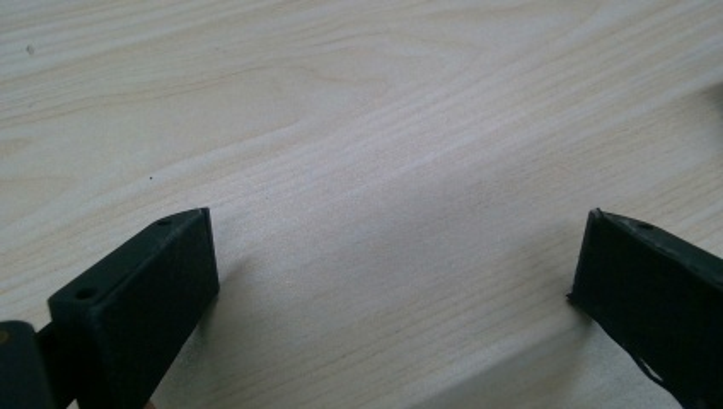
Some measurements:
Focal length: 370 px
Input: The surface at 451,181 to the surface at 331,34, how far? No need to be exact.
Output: The surface at 331,34 lies at a distance from the surface at 451,181 of about 7 centimetres.
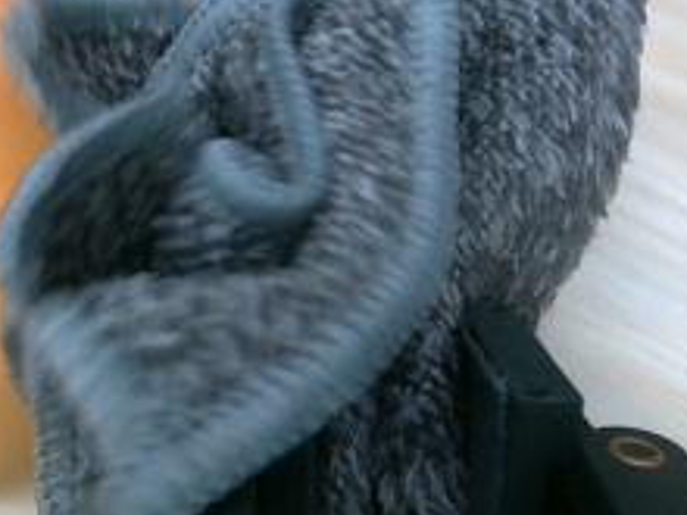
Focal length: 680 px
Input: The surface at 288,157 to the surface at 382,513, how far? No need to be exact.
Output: The surface at 382,513 lies at a distance from the surface at 288,157 of about 5 centimetres.
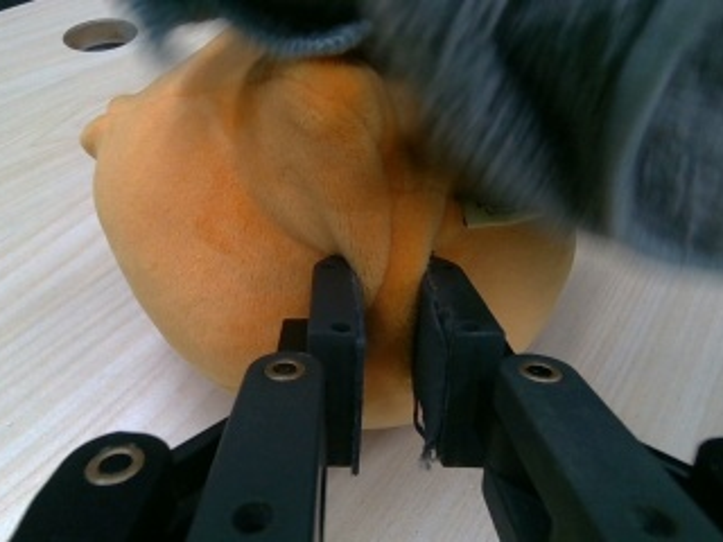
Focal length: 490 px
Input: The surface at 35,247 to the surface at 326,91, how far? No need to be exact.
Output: The surface at 326,91 lies at a distance from the surface at 35,247 of about 19 centimetres.
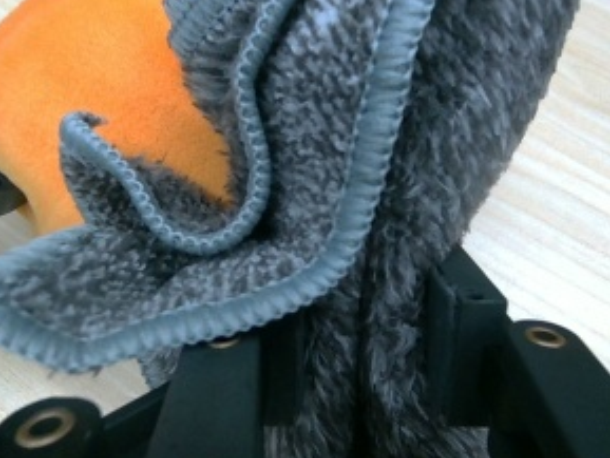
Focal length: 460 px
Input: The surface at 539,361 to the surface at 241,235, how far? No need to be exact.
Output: The surface at 241,235 lies at a distance from the surface at 539,361 of about 5 centimetres.
